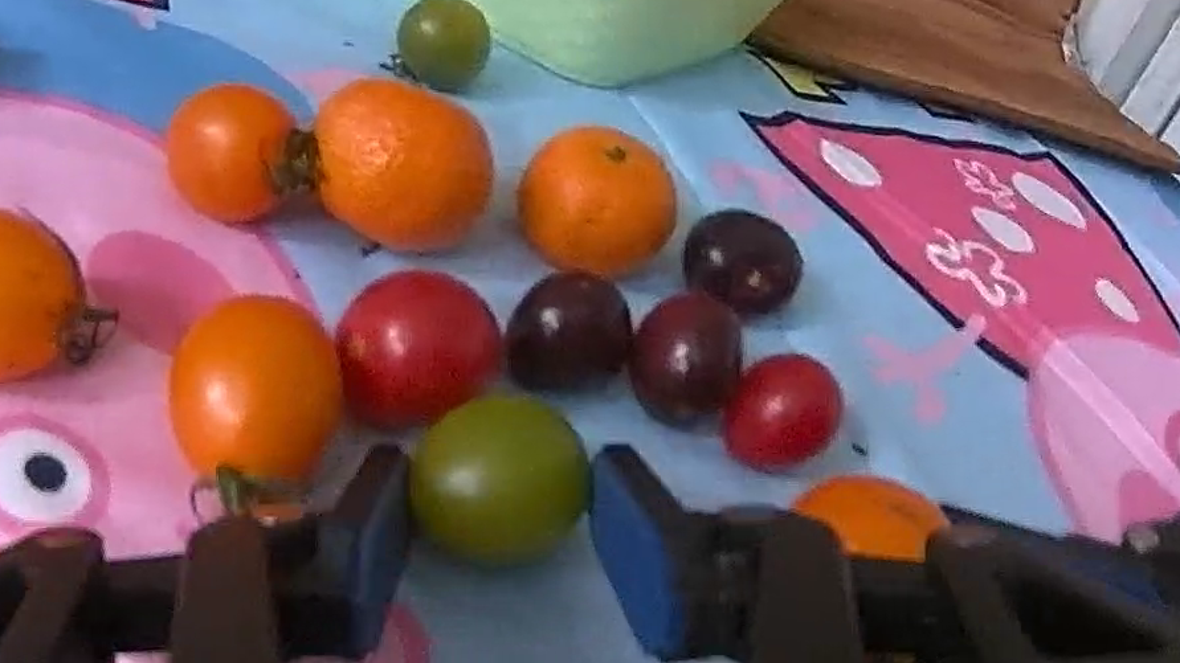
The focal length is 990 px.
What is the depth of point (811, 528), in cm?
9.7
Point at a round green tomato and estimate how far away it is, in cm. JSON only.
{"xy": [499, 478], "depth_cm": 14.1}
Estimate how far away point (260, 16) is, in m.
0.286
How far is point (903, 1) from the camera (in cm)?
54.6
